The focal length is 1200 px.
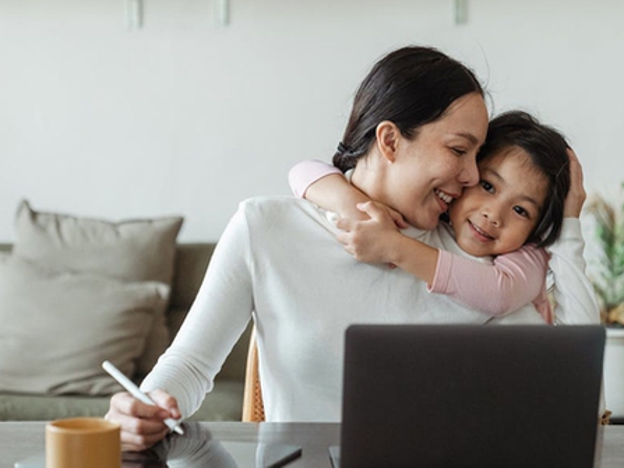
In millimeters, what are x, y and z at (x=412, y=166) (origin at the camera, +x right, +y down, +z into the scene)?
(144, -96, 1709)

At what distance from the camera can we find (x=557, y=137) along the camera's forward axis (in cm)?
175

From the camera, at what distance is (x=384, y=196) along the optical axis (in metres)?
1.76

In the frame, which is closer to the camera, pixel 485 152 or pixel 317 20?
pixel 485 152

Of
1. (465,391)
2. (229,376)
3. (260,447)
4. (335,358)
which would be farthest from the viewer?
(229,376)

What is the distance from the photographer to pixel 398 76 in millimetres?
1718

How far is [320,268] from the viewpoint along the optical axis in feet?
5.63

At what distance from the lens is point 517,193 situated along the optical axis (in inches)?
67.0

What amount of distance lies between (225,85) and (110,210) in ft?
1.72

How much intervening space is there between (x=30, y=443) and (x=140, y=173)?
231 centimetres

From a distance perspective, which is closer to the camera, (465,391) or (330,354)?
(465,391)

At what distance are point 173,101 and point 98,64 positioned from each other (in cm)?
26

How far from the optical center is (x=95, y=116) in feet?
12.1

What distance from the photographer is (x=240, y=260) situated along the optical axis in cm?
171

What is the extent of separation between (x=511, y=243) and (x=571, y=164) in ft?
0.51

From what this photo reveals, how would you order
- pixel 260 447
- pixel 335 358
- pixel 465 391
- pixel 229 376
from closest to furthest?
pixel 465 391
pixel 260 447
pixel 335 358
pixel 229 376

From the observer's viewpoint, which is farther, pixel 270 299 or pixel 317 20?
pixel 317 20

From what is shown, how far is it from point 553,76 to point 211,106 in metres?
1.03

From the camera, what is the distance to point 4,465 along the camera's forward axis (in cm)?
134

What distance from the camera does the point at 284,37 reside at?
11.9 ft

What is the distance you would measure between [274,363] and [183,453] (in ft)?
1.19

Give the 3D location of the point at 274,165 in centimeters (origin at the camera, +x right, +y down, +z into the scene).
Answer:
(-11, -21, 366)

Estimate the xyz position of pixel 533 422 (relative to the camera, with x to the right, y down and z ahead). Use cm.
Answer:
(22, 18, 116)
